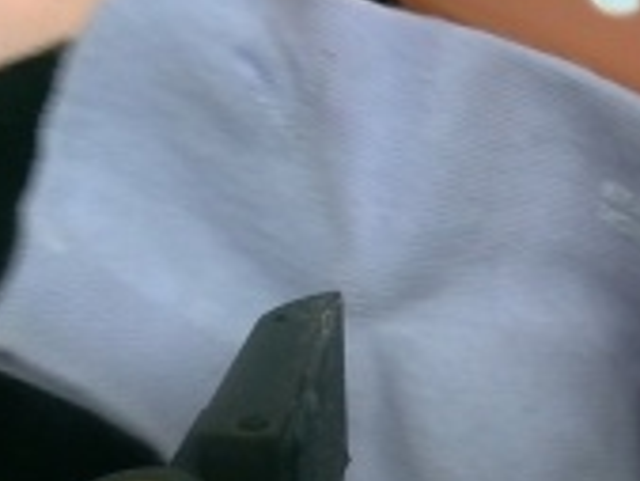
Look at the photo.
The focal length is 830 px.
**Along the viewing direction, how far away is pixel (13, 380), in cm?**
about 12.1 cm

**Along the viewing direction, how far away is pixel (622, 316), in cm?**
about 11.8 cm

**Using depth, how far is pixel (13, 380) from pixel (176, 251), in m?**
about 0.029 m

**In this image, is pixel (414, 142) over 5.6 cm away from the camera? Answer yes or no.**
yes

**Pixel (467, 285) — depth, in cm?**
about 12.5 cm

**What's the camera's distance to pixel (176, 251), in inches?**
about 4.8 in

